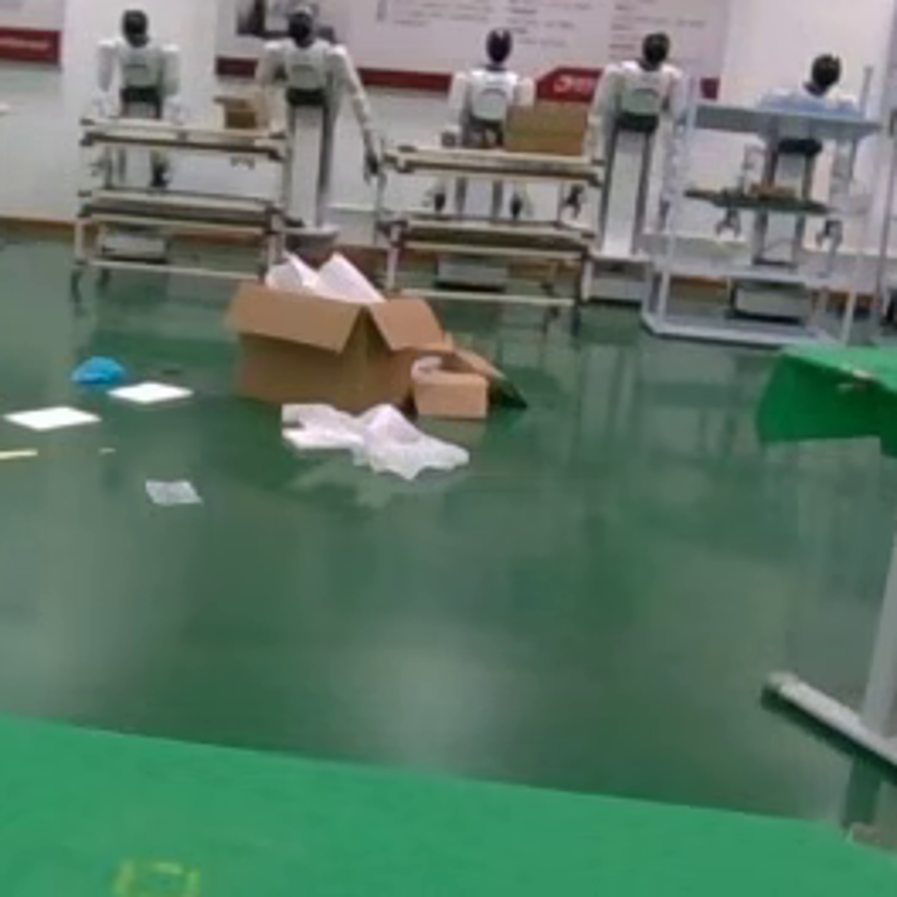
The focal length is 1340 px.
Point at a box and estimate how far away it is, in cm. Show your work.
Pixel: (310, 351)
Edges: (239, 341), (415, 359)
Size in the image = √((415 - 239)² + (359 - 341)²) = 177 px
Physical size ≈ 60.8 cm
Depth = focal length · physical size / size in the image = 1340 · 60.8 / 177 = 460.3 cm
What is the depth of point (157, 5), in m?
7.20
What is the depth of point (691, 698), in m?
2.70
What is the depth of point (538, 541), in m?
3.51
